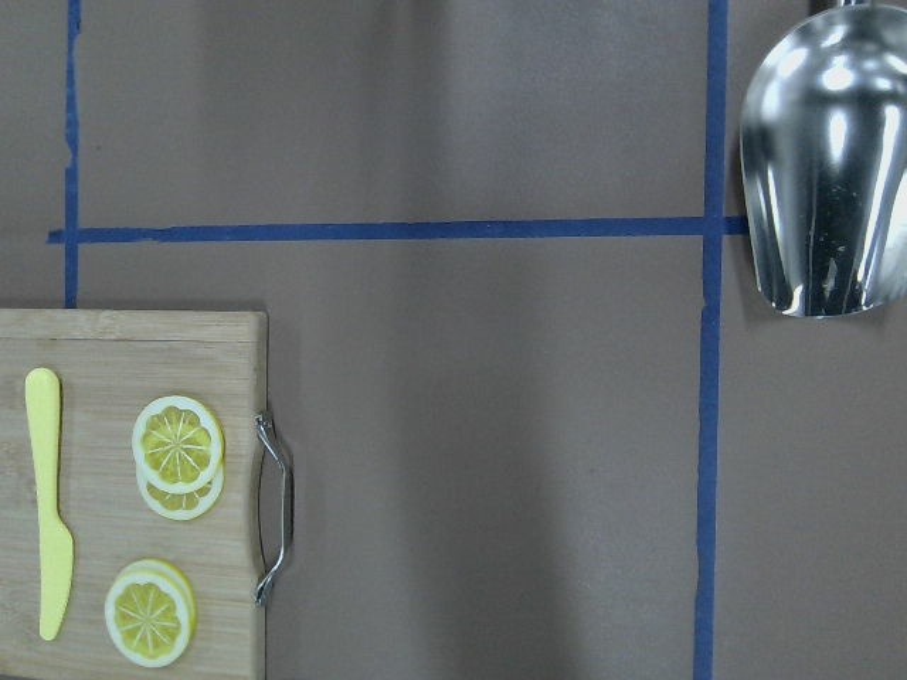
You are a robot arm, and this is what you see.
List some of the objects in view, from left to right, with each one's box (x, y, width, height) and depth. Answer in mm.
1. wooden tray: [0, 310, 266, 370], 411 mm
2. yellow plastic knife: [26, 368, 48, 272], 413 mm
3. lemon slice: [105, 567, 89, 100], 401 mm
4. lemon slice: [116, 558, 81, 71], 403 mm
5. lemon slice: [132, 395, 92, 99], 396 mm
6. lemon slice: [136, 465, 88, 56], 401 mm
7. metal scoop: [741, 0, 166, 317], 320 mm

